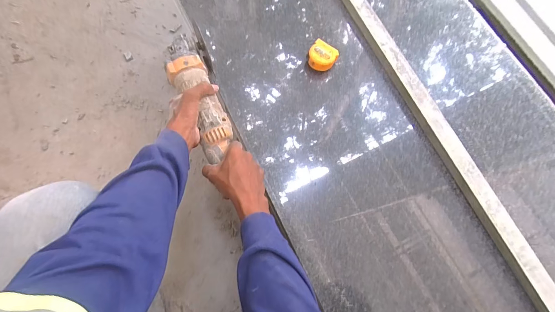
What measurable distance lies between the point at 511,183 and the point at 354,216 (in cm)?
32.0

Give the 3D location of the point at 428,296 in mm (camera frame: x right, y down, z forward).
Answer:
(260, 241, 471)

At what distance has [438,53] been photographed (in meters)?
0.60

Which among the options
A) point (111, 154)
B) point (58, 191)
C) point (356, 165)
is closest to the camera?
point (58, 191)

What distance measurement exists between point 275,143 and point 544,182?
529 millimetres

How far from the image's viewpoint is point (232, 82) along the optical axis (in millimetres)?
578

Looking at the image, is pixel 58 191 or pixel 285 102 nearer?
pixel 58 191

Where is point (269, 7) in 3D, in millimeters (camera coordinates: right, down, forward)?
(-17, -341, 630)

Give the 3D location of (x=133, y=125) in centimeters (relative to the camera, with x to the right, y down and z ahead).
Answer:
(-37.2, -7.8, 70.7)

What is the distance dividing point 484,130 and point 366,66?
0.902 ft

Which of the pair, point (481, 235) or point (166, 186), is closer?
point (166, 186)

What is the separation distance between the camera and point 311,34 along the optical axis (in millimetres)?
613

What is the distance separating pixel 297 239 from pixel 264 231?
13.3 centimetres

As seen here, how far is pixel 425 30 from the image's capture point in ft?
2.03

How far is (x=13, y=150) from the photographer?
0.68 meters

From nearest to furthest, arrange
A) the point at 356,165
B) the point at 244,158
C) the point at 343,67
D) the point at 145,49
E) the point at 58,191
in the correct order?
1. the point at 58,191
2. the point at 244,158
3. the point at 356,165
4. the point at 343,67
5. the point at 145,49

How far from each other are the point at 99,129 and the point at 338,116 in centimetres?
59.6

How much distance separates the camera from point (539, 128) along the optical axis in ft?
1.84

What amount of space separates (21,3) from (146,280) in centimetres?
94.5

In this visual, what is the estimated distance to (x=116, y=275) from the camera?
0.29 meters

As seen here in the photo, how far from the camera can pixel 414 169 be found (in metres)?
0.54

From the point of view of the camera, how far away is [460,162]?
0.52 metres

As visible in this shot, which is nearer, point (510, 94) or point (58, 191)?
point (58, 191)
